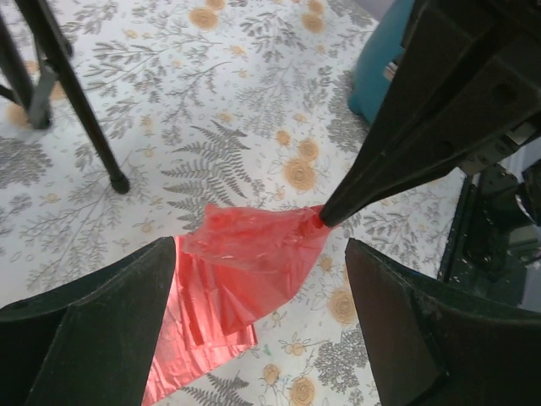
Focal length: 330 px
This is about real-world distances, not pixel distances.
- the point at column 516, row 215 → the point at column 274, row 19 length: 46.6 centimetres
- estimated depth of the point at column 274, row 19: 51.4 centimetres
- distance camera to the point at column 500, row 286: 48.3 centimetres
